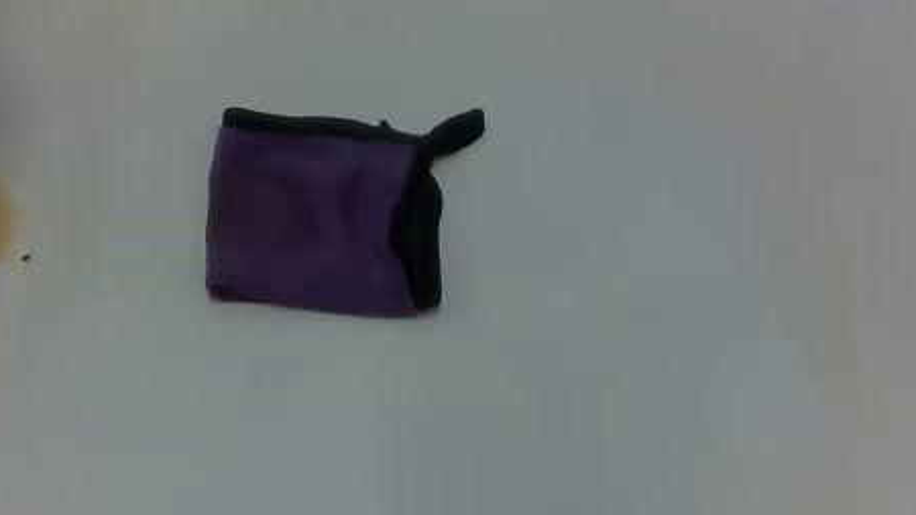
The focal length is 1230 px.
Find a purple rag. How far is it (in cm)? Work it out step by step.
Location: (324, 204)
Edge pixels: (211, 206), (441, 214)
Size in the image = √((441 - 211)² + (214 - 206)²) = 230 px
True size ≈ 11.3 cm
Distance = focal length · true size / size in the image = 1230 · 11.3 / 230 = 60.4 cm
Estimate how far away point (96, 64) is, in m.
0.662
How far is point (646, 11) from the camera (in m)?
0.691
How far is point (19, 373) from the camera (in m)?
0.564
